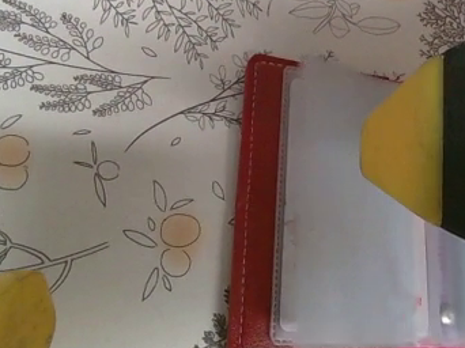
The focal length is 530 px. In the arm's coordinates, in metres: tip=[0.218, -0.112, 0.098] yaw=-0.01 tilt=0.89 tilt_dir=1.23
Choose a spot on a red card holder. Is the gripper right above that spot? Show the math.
Red card holder: at (252, 276)
Going straight down, the gripper lands at: (210, 298)
Gap right in the image ≈ 0.012 m
Gap up in the image ≈ 0.006 m
Image right, in the arm's axes = (cos(yaw), sin(yaw)) = (cos(-0.01), sin(-0.01)) = (1.000, -0.010)
Image up, in the arm's axes = (-sin(yaw), cos(yaw)) = (0.010, 1.000)
Move = gap right × image right + gap up × image up = 0.012 × (1.000, -0.010) + 0.006 × (0.010, 1.000) = (0.012, 0.006) m
Goal = tip + move = (0.218, -0.112) + (0.012, 0.006) = (0.230, -0.106) m
Distance to move = √(0.012² + 0.006²) = 0.013 m
Lined up (within 0.02 m)? 0.013 < 0.02, so yes
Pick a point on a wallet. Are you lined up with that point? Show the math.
Wallet: at (343, 279)
Going straight down, the gripper lands at: (210, 298)
Gap right in the image ≈ 0.043 m
Gap up in the image ≈ 0.005 m
Image right, in the arm's axes = (cos(yaw), sin(yaw)) = (cos(-0.01), sin(-0.01)) = (1.000, -0.010)
Image up, in the arm's axes = (-sin(yaw), cos(yaw)) = (0.010, 1.000)
Move = gap right × image right + gap up × image up = 0.043 × (1.000, -0.010) + 0.005 × (0.010, 1.000) = (0.043, 0.005) m
Goal = tip + move = (0.218, -0.112) + (0.043, 0.005) = (0.261, -0.107) m
Distance to move = √(0.043² + 0.005²) = 0.043 m
Lined up (within 0.02 m)? 0.043 ≥ 0.02, so no
